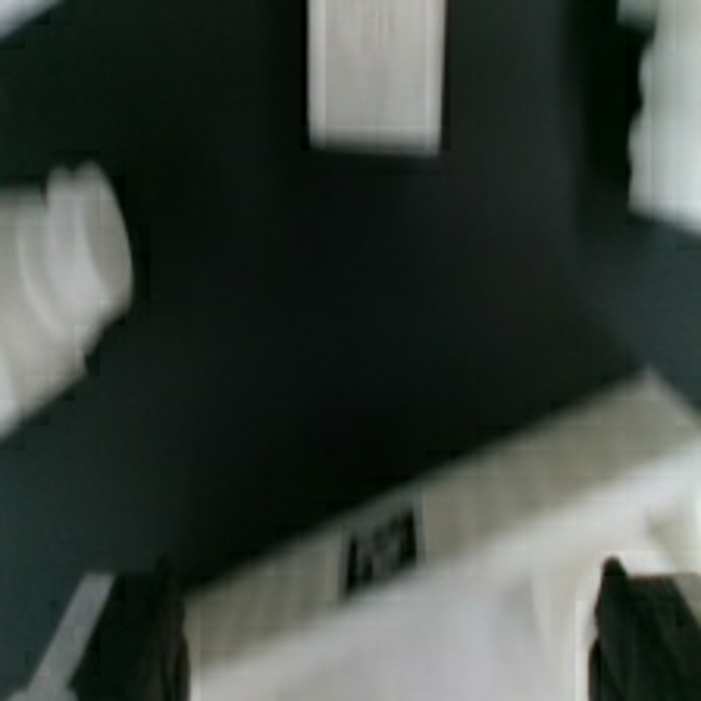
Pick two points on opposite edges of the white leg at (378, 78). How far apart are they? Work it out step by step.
Physical size: about 3.0 cm
Endpoints: (308, 78), (442, 78)
Apparent size = 442 - 308 = 134 px
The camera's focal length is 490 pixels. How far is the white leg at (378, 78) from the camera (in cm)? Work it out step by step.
Distance from the camera = focal length * physical size / apparent size = 490 * 3.0 / 134 = 11.0 cm
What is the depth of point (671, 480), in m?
0.129
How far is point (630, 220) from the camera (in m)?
0.140
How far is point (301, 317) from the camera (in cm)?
14.9
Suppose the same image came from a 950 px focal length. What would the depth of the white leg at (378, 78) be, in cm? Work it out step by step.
Distance from the camera = focal length * physical size / apparent size = 950 * 3.0 / 134 = 21.3 cm
